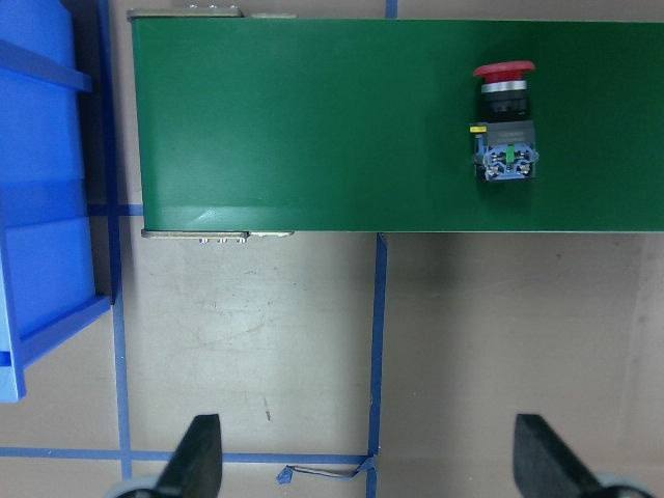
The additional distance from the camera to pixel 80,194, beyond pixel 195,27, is 73 mm.
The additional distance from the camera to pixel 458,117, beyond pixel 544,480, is 225 mm.
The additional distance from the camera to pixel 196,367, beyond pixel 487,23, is 114 mm.
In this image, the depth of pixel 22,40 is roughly 321 mm.
